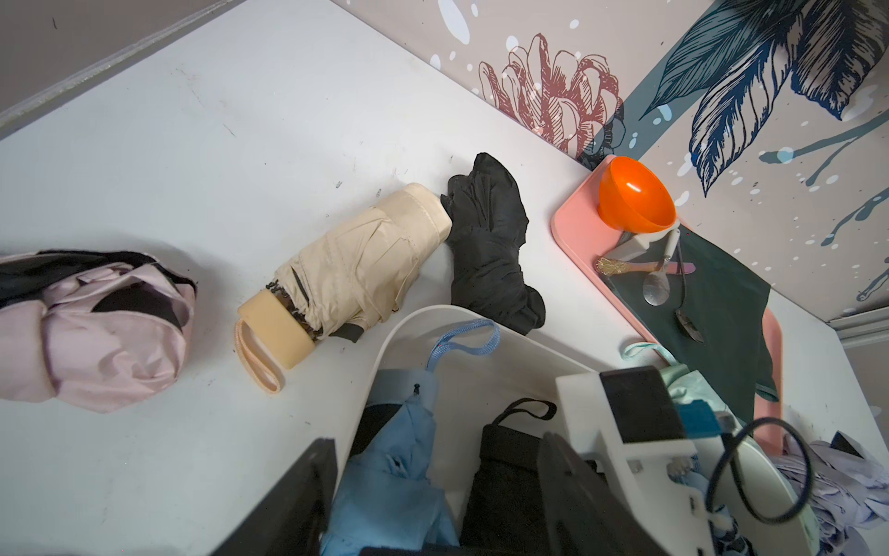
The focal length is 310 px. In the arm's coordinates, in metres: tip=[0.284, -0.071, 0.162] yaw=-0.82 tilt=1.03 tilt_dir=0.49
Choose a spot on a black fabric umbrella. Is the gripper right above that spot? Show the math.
Black fabric umbrella: at (483, 201)
Spot straight below the gripper: (372, 453)
Gap right in the image ~ 0.088 m
Gap up in the image ~ 0.198 m
Image right, in the arm's axes = (cos(yaw), sin(yaw)) = (cos(-0.82), sin(-0.82)) = (0.682, -0.731)
Image up, in the arm's axes = (-sin(yaw), cos(yaw)) = (0.731, 0.682)
Move = gap right * image right + gap up * image up = 0.088 * (0.682, -0.731) + 0.198 * (0.731, 0.682) = (0.205, 0.071) m
Goal = tip + move = (0.284, -0.071) + (0.205, 0.071) = (0.489, 0.000) m
Length of the move = sqrt(0.205**2 + 0.071**2) = 0.217 m
Lined up (within 0.02 m)? 0.217 >= 0.02, so no
